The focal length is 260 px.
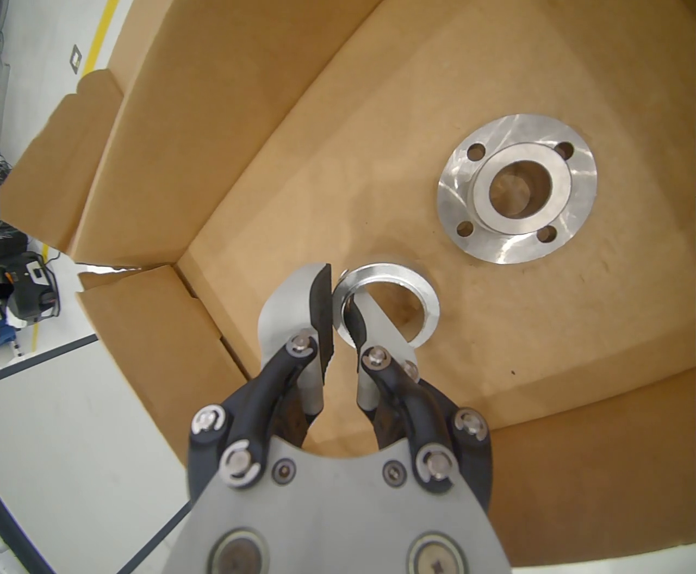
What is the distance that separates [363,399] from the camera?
0.091 m

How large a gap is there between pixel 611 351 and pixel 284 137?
187mm

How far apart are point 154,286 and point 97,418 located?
0.422m

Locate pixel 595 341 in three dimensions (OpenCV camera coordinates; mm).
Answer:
(109, 22, 104)

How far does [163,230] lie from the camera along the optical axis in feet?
0.568

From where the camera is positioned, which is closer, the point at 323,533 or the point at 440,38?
the point at 323,533

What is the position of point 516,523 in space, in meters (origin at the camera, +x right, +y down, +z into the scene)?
(0.069, 0.090, 0.092)

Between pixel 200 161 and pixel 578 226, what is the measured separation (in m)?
0.178

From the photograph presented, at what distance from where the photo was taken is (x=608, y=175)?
88 mm

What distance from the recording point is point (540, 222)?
85mm

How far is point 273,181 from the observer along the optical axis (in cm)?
15.2

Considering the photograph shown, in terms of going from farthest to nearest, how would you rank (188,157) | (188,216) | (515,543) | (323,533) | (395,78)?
(188,216) > (188,157) > (395,78) > (515,543) > (323,533)

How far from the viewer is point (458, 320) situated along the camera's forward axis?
0.420ft

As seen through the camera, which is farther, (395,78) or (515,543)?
(395,78)

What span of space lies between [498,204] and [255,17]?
0.121 metres

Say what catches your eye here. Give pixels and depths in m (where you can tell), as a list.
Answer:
- plain silver metal ring (429, 305)
- flange (516, 187): 0.103 m

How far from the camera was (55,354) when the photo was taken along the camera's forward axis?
0.409 m

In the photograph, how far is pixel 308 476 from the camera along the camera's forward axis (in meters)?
0.057
